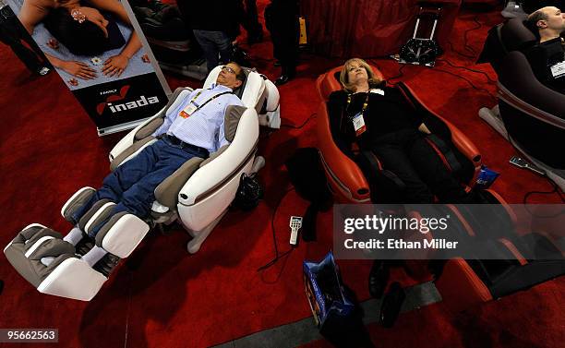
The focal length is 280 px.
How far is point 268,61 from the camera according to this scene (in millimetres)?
3826

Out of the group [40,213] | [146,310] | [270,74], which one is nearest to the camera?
[146,310]

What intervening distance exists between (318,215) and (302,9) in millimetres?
2655

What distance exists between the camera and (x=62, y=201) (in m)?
2.50

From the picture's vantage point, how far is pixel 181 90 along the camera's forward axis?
2.31 meters

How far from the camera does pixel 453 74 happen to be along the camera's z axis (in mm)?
3355

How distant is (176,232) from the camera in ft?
7.24

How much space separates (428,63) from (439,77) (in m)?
0.25

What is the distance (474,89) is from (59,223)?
4268mm

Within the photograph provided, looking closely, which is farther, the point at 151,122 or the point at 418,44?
the point at 418,44

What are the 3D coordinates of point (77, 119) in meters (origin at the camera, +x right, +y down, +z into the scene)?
(-2.40, -0.64, 3.33)

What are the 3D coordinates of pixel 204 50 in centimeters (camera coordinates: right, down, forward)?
(-83, -131, 302)

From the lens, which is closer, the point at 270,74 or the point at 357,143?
the point at 357,143

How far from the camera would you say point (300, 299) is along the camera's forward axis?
1.83 m

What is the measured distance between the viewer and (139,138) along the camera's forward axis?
2070 millimetres

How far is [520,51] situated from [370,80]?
1274 millimetres

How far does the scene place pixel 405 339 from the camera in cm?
164

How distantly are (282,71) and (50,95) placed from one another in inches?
119

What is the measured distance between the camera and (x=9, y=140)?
3.16 metres

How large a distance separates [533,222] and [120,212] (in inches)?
106

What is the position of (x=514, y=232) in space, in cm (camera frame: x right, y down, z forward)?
(126, 32, 155)

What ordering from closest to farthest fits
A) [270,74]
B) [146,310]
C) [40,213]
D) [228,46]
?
1. [146,310]
2. [40,213]
3. [228,46]
4. [270,74]

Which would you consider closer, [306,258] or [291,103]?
[306,258]
